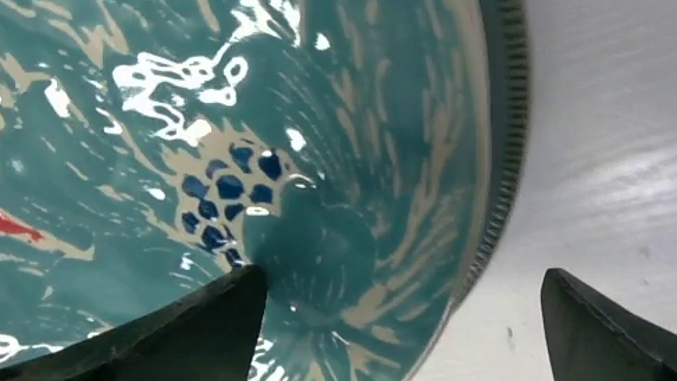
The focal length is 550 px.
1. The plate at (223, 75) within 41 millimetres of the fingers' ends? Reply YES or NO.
NO
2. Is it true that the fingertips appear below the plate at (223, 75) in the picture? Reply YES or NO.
YES
